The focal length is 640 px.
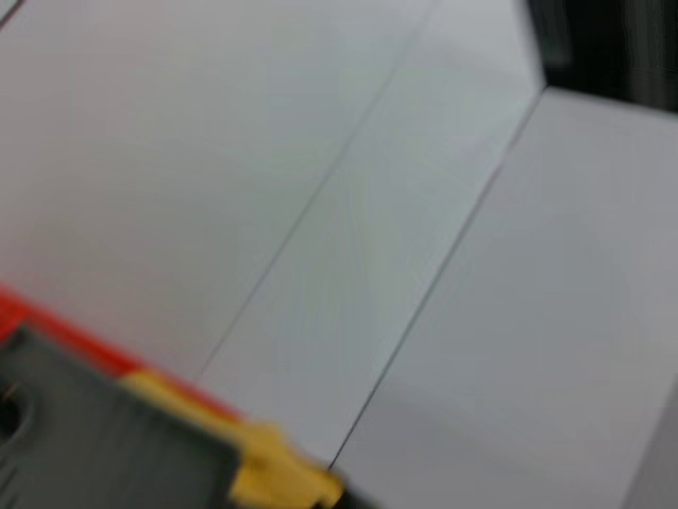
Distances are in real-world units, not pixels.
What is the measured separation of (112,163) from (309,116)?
0.264 metres

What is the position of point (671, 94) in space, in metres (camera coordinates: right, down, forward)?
(1.680, -0.806, 3.230)

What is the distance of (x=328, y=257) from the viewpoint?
0.845 metres

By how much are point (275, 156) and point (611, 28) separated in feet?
9.874

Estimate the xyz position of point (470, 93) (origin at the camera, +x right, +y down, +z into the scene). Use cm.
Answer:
(22.8, -26.9, 106.7)

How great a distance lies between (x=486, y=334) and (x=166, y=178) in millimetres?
623

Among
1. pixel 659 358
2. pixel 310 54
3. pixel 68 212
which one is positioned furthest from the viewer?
pixel 659 358

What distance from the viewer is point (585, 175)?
3.770ft

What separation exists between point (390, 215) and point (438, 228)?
0.165 metres

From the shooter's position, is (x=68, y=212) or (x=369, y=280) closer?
(x=68, y=212)

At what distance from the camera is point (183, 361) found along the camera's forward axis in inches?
26.67

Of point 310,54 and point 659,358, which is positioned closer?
point 310,54

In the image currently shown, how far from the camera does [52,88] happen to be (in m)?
0.492

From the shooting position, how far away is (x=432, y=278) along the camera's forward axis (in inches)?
43.73

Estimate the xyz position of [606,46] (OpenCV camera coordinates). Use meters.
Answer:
(1.381, -1.064, 3.282)

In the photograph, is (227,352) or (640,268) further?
(640,268)

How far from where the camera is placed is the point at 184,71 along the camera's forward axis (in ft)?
1.916

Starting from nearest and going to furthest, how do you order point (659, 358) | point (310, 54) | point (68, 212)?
point (68, 212), point (310, 54), point (659, 358)

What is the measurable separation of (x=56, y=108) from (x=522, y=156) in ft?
3.012

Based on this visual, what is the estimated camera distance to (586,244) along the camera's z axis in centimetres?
107.2

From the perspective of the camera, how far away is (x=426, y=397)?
100.8 centimetres

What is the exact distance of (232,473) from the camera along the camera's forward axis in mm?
372

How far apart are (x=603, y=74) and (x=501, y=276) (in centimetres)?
280.3
